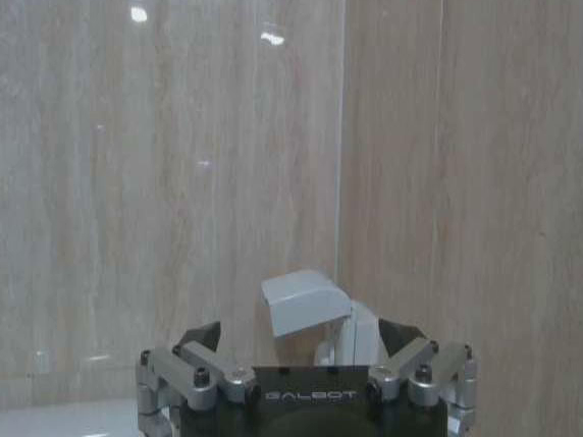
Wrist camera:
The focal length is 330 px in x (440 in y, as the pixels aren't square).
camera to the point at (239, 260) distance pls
475 millimetres
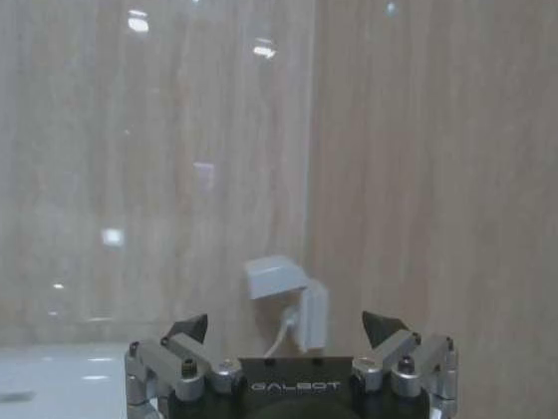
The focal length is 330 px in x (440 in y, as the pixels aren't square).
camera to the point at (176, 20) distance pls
644 millimetres
